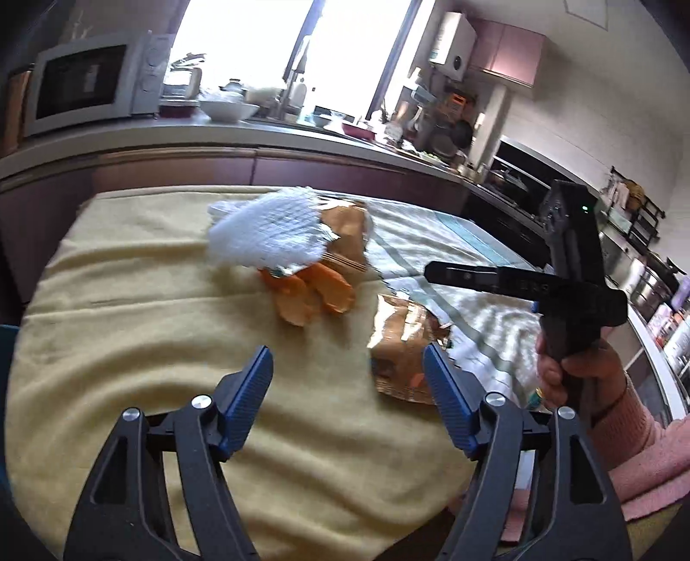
- At what distance from the camera does the spot at pixel (413, 115) appear?
- 1.520 meters.
- Distance of the cluttered kitchen counter at pixel (302, 134) from the lens?
- About 0.666 meters from the camera.
- depth of the yellow cloth at pixel (130, 324)
- It's roughly 0.140 meters from the lens.
- Camera distance of the spot at pixel (132, 213)?
- The spot at pixel (132, 213) sits about 0.244 meters away.
